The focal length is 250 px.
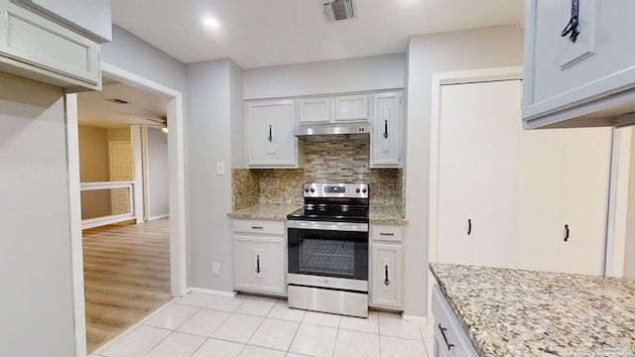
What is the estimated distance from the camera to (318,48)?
90.5 inches

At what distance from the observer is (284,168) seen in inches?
110

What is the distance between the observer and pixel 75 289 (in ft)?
4.83

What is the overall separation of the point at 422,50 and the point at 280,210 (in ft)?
6.45

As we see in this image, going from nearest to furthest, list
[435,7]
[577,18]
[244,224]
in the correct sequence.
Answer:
[577,18] < [435,7] < [244,224]

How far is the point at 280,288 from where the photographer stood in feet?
8.02

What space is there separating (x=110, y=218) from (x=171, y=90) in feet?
15.0

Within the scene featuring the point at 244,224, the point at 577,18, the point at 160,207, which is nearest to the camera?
the point at 577,18

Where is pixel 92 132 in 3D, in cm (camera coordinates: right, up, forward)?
(-562, 115, 632)

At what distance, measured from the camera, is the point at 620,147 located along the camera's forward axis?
74.2 inches

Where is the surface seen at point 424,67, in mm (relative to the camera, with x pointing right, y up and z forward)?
(882, 915, 2092)

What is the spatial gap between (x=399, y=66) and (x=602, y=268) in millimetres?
2307

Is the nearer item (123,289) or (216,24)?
(216,24)

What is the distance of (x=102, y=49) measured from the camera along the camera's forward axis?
183cm

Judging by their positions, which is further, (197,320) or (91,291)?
(91,291)

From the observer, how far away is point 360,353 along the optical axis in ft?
5.95

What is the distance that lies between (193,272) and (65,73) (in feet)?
7.00

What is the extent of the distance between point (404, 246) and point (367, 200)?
0.66m

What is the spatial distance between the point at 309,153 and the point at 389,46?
1.35 meters

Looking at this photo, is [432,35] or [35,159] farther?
[432,35]

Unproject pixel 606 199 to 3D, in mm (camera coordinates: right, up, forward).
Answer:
(2202, -162, 1925)

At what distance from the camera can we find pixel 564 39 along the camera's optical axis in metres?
0.64

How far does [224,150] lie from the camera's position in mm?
2535
